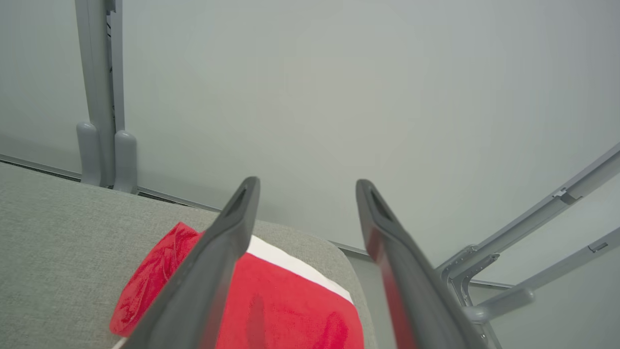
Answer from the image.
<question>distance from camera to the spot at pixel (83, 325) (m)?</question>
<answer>About 0.176 metres.</answer>
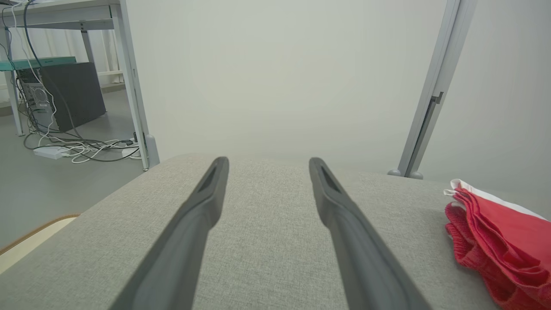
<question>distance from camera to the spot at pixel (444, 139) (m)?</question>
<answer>About 0.628 metres.</answer>
